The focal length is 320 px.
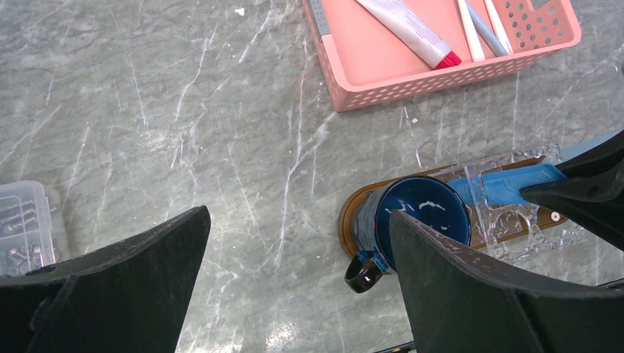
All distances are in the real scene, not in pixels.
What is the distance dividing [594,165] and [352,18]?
12.65 inches

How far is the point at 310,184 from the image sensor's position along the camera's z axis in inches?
14.74

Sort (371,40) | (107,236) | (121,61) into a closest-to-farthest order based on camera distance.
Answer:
1. (107,236)
2. (121,61)
3. (371,40)

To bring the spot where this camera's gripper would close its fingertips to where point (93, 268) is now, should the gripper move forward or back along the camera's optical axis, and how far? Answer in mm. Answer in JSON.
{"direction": "back", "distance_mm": 73}

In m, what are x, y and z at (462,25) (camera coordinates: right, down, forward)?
(0.207, -0.210, 0.431)

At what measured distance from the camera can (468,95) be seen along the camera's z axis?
0.42 m

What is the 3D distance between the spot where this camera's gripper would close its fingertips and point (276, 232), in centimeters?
21.9

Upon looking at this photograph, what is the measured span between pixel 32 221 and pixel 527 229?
1.512 feet

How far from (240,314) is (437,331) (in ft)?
0.96

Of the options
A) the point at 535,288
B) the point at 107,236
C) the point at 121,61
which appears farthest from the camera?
the point at 121,61

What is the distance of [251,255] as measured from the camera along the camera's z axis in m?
0.35

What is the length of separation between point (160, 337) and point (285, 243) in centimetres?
25.9

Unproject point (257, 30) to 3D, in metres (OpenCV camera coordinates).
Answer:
(-0.067, -0.185, 0.396)

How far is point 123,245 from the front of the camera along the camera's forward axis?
0.312ft

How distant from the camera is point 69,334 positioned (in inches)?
2.55

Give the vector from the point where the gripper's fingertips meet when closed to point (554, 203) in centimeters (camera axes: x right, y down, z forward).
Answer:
(18.1, 0.0, 7.7)

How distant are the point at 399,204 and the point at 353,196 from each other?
0.166 feet

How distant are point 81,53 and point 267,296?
1.151 feet

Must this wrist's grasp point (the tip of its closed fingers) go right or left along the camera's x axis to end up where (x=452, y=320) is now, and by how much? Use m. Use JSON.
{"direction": "right", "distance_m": 0.044}

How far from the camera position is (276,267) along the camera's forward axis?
1.165 feet

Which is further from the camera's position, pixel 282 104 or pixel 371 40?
pixel 371 40

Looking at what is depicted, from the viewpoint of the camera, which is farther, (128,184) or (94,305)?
(128,184)

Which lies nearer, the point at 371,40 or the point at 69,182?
the point at 69,182

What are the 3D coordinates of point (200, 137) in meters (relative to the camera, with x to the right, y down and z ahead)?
(-0.128, -0.047, 0.366)

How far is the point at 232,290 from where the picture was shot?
34.5 cm

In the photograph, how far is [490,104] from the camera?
1.386 ft

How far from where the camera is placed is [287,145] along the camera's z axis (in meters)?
0.38
